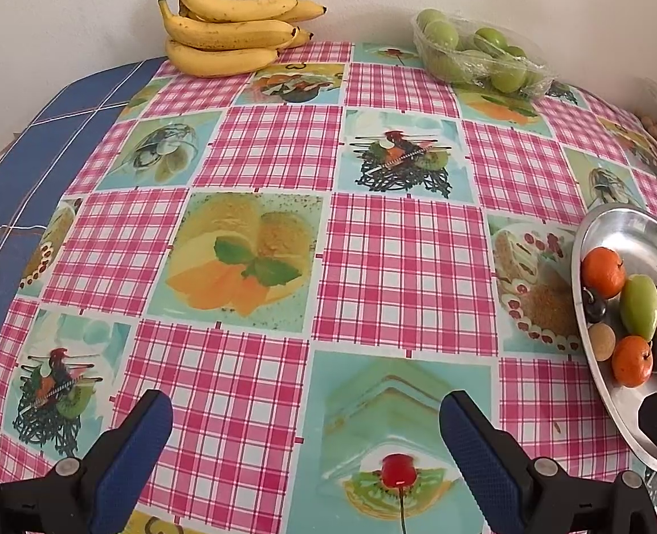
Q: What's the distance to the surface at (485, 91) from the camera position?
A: Around 36.8 cm
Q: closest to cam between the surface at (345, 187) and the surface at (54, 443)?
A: The surface at (54, 443)
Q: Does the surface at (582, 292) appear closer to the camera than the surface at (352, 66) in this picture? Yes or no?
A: Yes
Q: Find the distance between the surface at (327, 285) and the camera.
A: Around 23.3 cm
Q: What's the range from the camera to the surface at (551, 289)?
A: Around 22.8 cm
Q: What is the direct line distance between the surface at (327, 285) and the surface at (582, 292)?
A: Around 18.6 cm
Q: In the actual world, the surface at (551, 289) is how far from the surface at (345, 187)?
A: Around 18.3 cm
